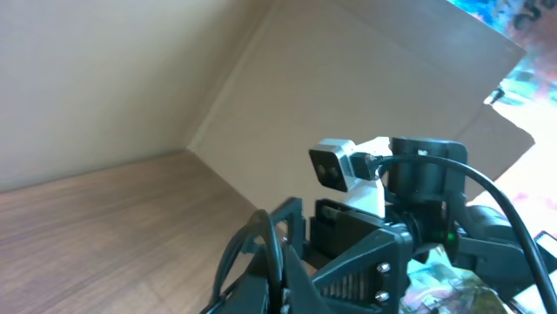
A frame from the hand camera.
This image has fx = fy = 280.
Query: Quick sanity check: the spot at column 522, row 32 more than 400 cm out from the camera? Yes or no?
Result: no
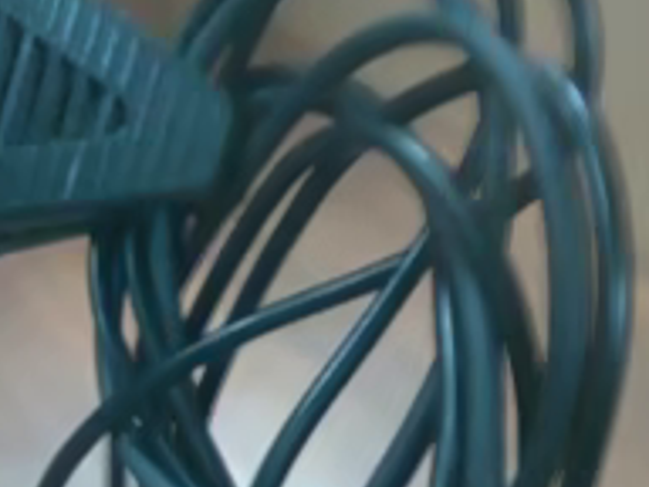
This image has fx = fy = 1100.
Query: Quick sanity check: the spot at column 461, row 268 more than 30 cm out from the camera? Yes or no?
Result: no
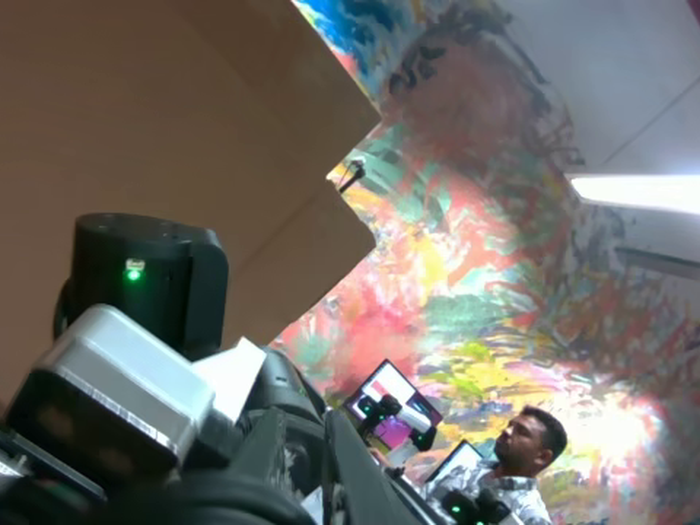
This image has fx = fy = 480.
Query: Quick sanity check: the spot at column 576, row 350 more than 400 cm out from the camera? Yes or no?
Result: no
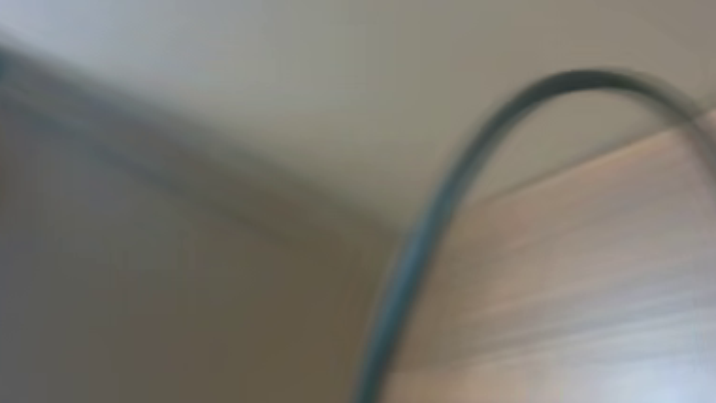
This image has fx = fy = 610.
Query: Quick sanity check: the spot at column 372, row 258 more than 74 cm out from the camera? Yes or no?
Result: yes
